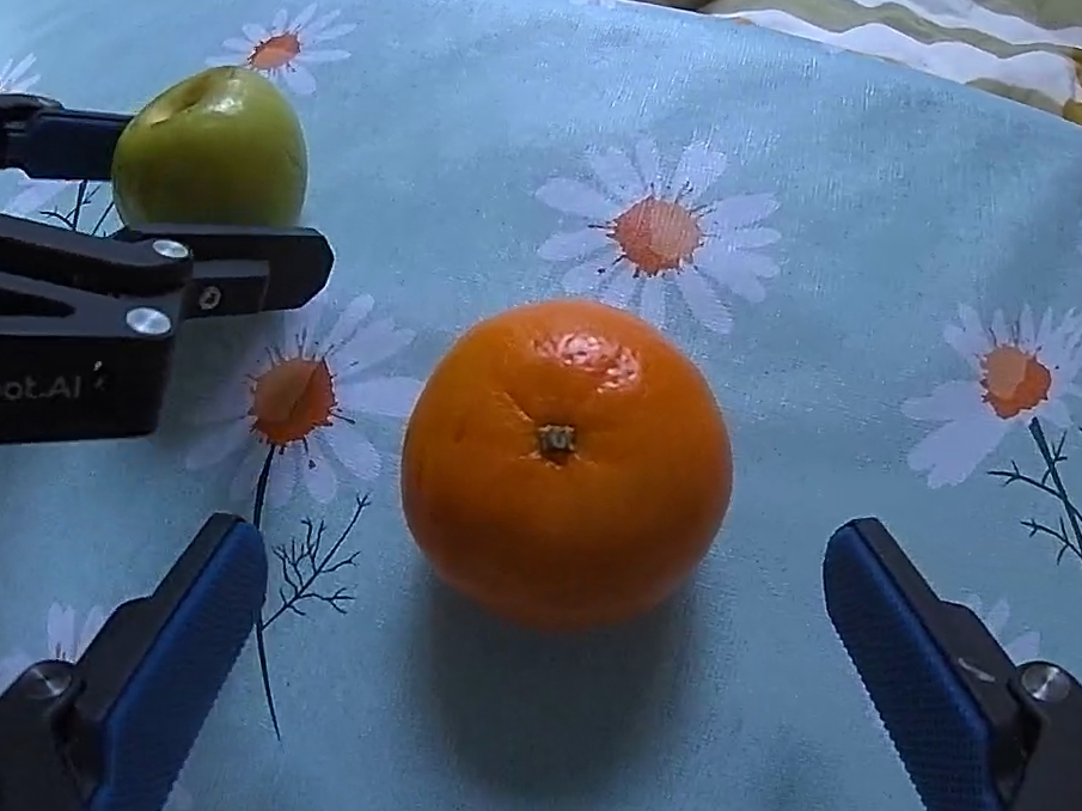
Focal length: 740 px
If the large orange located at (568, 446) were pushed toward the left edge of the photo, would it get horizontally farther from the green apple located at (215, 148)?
no
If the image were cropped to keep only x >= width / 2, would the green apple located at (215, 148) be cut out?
yes
